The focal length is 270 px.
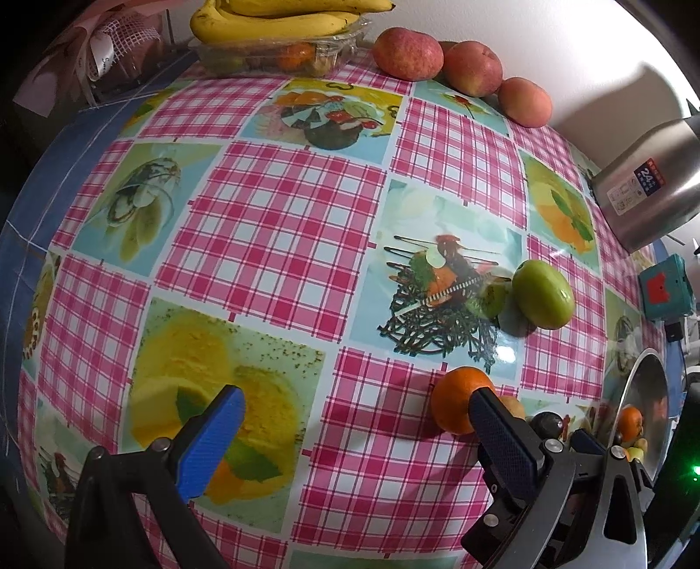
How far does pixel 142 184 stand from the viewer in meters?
0.145

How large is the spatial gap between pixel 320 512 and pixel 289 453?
0.040 m

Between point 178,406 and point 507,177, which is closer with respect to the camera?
point 178,406

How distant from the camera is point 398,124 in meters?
0.184

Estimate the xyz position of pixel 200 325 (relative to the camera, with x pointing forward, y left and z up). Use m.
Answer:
(0.131, 0.085, -0.010)

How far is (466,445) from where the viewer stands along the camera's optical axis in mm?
136

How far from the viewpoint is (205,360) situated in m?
0.128

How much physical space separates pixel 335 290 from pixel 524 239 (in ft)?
0.507

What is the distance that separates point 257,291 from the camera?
5.53 inches

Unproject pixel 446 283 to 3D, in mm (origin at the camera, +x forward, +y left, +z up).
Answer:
(158, -56, 15)

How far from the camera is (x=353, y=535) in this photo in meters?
0.114

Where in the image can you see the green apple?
(543, 294)

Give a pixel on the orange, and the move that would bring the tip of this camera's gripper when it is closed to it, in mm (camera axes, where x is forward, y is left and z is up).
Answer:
(457, 401), offset (-17, -48, -9)

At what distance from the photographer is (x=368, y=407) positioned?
5.31 inches

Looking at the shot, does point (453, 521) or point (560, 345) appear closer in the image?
point (453, 521)

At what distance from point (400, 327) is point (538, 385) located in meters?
0.112

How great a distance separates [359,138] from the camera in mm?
174

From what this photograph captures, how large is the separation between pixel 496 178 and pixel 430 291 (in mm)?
129

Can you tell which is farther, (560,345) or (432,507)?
(560,345)
